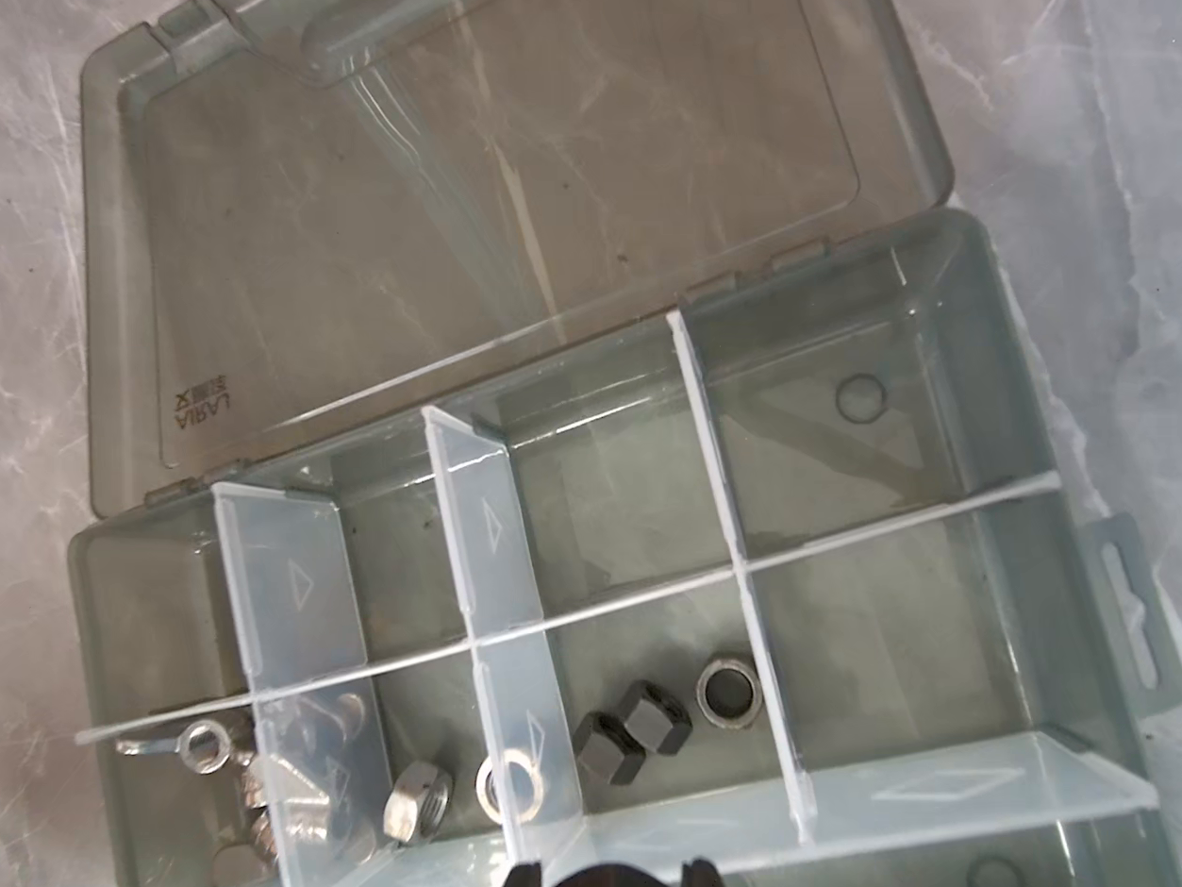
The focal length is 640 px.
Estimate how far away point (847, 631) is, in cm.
19.8
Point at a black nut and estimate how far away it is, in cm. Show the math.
Pixel: (655, 717)
Opposite edges: (623, 695), (684, 741)
Apparent size = sqrt((684 - 623)^2 + (741 - 695)^2) = 76 px
True size: about 2.3 cm
Distance from the camera = focal length * true size / apparent size = 640 * 2.3 / 76 = 19.4 cm
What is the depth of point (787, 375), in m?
0.205
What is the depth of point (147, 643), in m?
0.234
